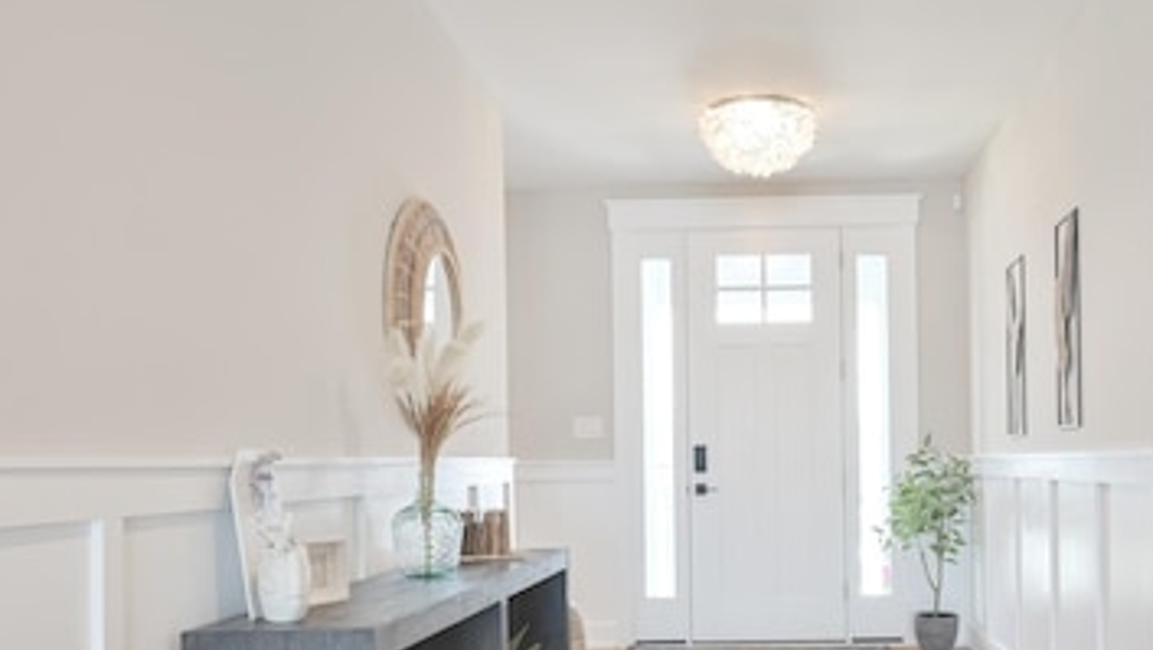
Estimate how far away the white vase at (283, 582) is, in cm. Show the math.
Edges: (283, 540), (283, 624)
True size ~ 15.1 cm
Apparent size = 624 - 540 = 84 px
Focal length ~ 1140 px
Depth = focal length * true size / apparent size = 1140 * 15.1 / 84 = 204.9 cm
